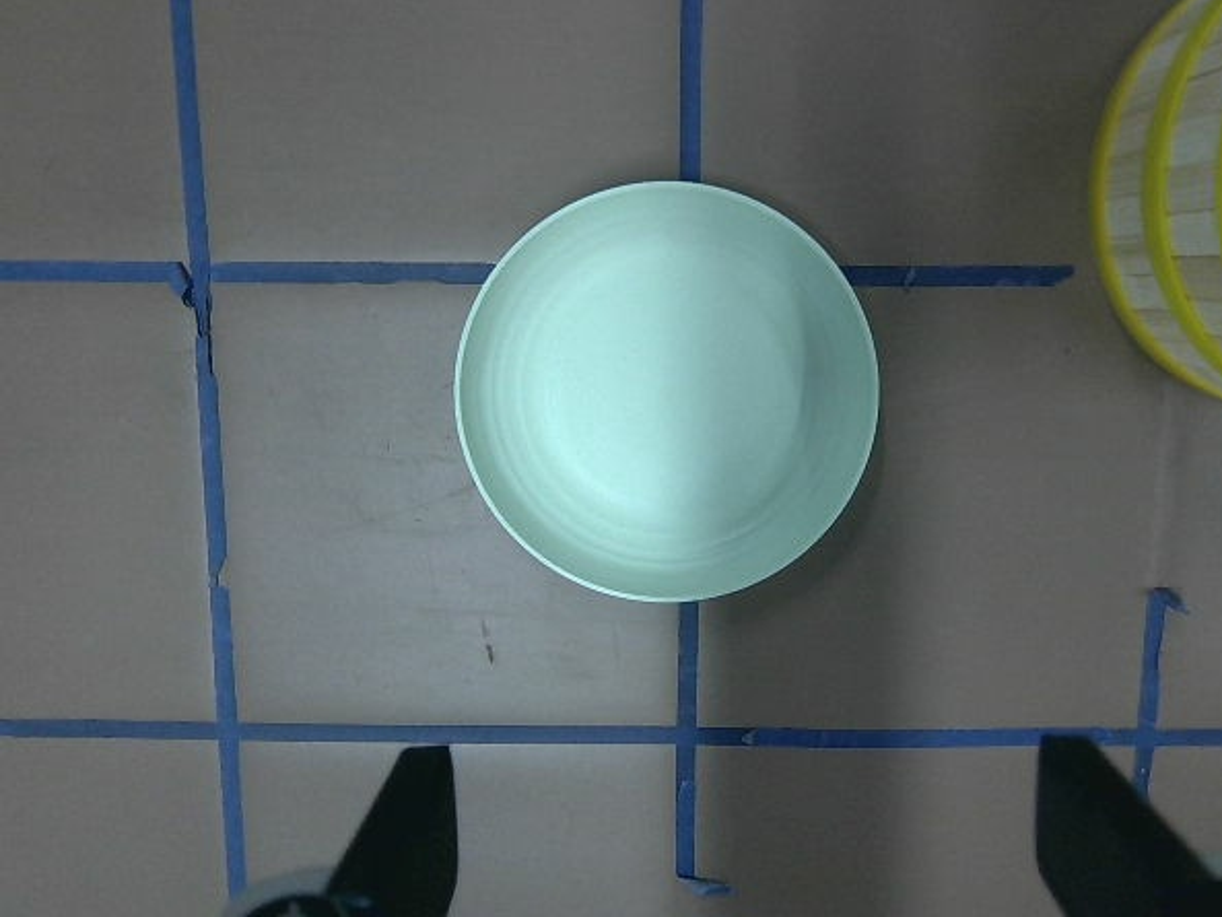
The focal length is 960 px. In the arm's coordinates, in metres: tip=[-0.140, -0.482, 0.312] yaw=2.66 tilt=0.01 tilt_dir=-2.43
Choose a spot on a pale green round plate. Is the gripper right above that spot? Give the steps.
Pale green round plate: pixel (666, 390)
Where the gripper would land: (692, 474)
Error right in the picture ≈ -0.012 m
Error up in the picture ≈ 0.042 m
Picture right, in the arm's axes = (cos(yaw), sin(yaw)) = (cos(2.66), sin(2.66)) = (-0.886, 0.463)
Picture up, in the arm's axes = (-sin(yaw), cos(yaw)) = (-0.463, -0.886)
Move = error right × picture right + error up × picture up = -0.012 × (-0.886, 0.463) + 0.042 × (-0.463, -0.886) = (-0.009, -0.043) m
Target = tip + move = (-0.140, -0.482) + (-0.009, -0.043) = (-0.149, -0.525) m
Length of the move = √((-0.009)² + (-0.043)²) = 0.044 m
Lined up (within 0.02 m)? 0.044 ≥ 0.02, so no
